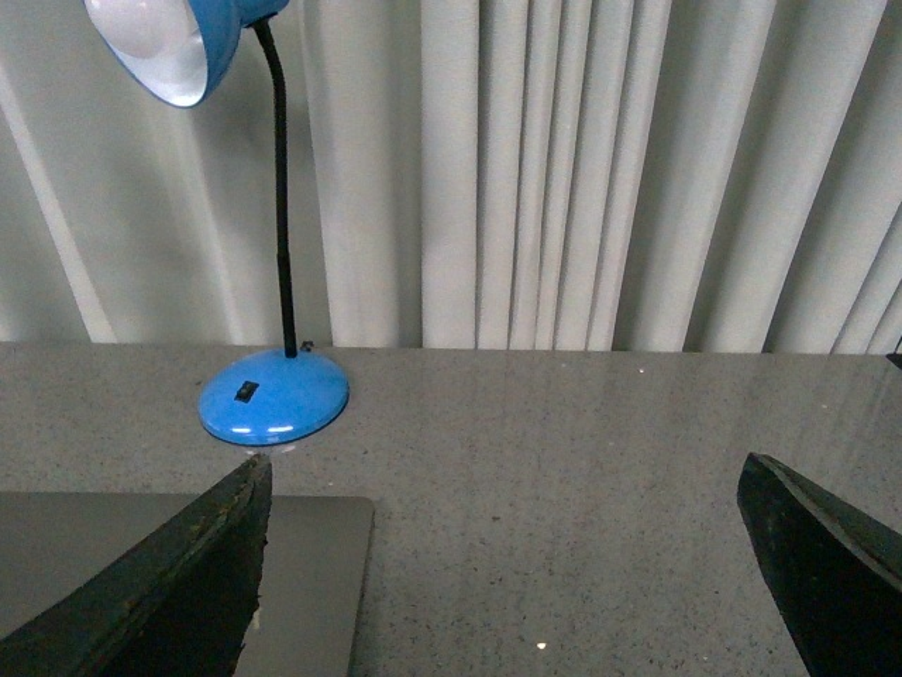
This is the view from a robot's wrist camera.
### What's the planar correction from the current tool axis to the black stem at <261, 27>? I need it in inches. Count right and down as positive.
-5.9, -2.6

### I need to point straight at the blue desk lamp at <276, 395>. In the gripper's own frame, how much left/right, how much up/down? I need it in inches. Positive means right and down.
-6.6, 8.9

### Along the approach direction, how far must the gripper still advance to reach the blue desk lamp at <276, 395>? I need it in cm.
34.4

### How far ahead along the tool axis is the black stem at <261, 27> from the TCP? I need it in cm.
39.7

